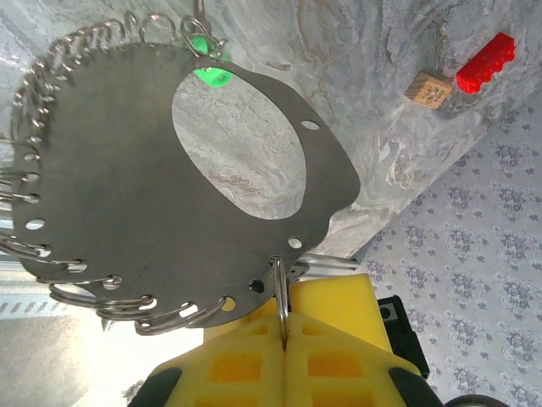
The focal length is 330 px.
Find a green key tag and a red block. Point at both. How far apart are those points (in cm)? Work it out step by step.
Green key tag: pixel (215, 76), depth ~ 23.8 cm
Red block: pixel (488, 63), depth ~ 38.2 cm
Difference in the image plane ~ 30.0 cm
Depth difference = 38.2 - 23.8 = 14.4 cm
Straight-line distance = sqrt(difference in the image plane**2 + depth difference**2) = sqrt(30.0**2 + 14.4**2) = 33.3 cm
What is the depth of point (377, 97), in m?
0.355
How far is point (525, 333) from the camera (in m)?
0.563
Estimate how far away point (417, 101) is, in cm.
37.3
